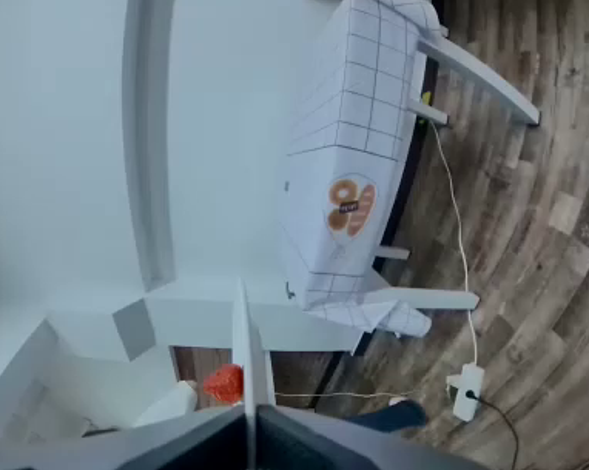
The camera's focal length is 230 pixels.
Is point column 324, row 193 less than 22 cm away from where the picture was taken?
No
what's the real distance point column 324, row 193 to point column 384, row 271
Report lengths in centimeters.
104.4 cm
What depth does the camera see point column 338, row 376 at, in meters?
1.682 m
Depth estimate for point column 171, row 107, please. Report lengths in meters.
0.926 m
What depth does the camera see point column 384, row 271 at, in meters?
1.388 m
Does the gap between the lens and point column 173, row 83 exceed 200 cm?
No
